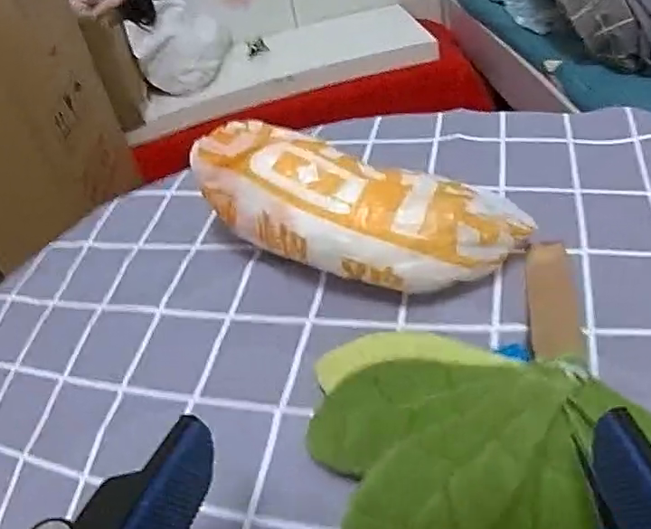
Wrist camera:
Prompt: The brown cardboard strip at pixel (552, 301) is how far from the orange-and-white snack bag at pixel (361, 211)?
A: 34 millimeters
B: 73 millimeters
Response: B

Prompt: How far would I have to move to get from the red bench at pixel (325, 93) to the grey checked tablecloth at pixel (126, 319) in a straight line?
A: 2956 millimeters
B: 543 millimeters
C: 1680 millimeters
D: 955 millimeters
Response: D

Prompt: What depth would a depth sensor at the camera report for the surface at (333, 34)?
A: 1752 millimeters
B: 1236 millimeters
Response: B

